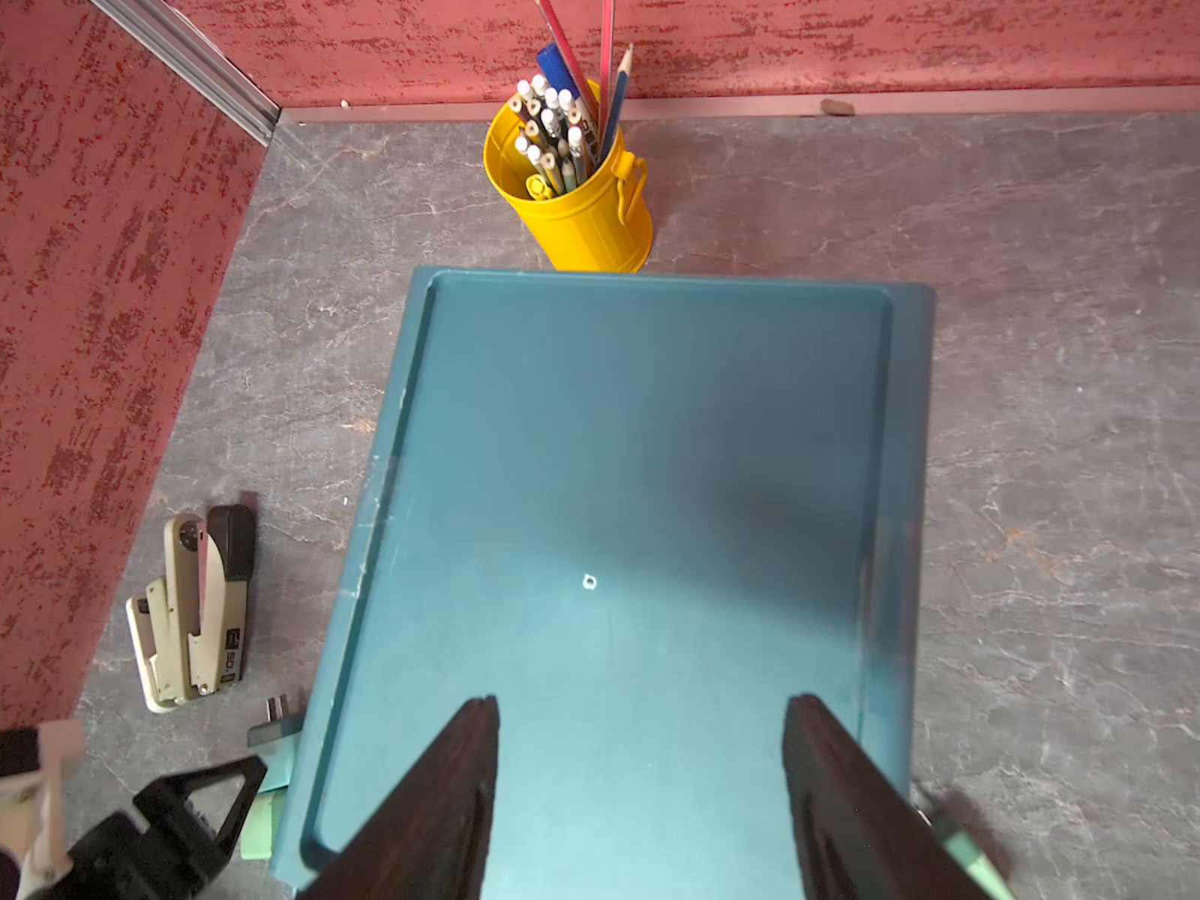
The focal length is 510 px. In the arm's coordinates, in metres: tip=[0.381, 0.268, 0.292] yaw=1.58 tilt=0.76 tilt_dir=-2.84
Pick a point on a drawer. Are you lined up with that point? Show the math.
Drawer: at (622, 468)
Where the gripper would land if lowered vertically: (684, 678)
Offset right in the image ≈ -0.018 m
Offset up in the image ≈ 0.059 m
Image right, in the arm's axes = (cos(yaw), sin(yaw)) = (cos(1.58), sin(1.58)) = (-0.009, 1.000)
Image up, in the arm's axes = (-sin(yaw), cos(yaw)) = (-1.000, -0.009)
Move = offset right * image right + offset up * image up = -0.018 * (-0.009, 1.000) + 0.059 * (-1.000, -0.009) = (-0.059, -0.019) m
New position = tip + move = (0.381, 0.268) + (-0.059, -0.019) = (0.322, 0.249) m
Length of the move = sqrt((-0.059)^2 + (-0.019)^2) = 0.062 m
Lined up (within 0.02 m)? 0.062 >= 0.02, so no
